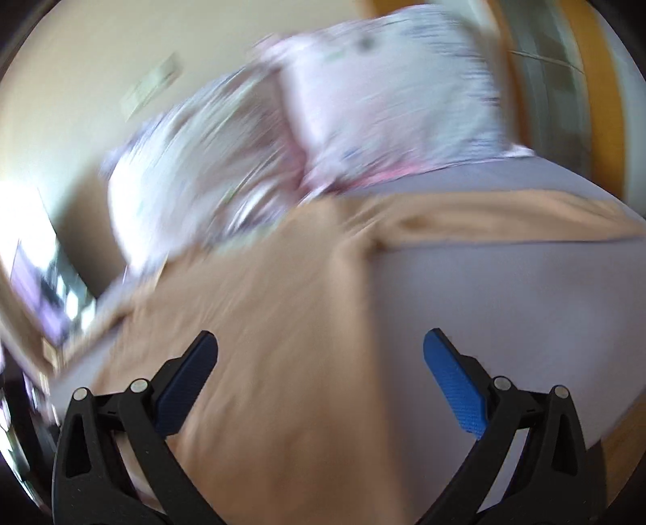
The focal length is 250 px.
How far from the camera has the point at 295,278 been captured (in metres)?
0.295

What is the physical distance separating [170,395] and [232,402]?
13.5 cm

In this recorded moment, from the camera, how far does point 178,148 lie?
0.430 meters

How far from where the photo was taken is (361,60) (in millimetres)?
352

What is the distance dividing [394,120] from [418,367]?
0.417m

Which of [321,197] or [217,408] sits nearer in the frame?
[217,408]

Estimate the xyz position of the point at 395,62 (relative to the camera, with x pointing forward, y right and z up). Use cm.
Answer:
(33.6, 13.8, 37.7)

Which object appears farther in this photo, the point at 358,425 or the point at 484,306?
the point at 484,306

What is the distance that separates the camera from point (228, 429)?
0.503 feet

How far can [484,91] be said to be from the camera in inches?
12.77

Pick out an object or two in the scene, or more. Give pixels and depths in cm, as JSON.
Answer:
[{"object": "pillows", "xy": [323, 121], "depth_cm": 43.1}]

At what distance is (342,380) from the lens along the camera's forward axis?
0.168 metres

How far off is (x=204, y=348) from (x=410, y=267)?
21.6cm

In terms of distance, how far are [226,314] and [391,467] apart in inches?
9.48

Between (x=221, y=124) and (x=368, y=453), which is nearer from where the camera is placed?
(x=368, y=453)

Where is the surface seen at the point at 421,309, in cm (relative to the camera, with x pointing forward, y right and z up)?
(20.3, 8.7, -4.0)

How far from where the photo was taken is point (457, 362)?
0.079 metres

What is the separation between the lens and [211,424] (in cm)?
16.0
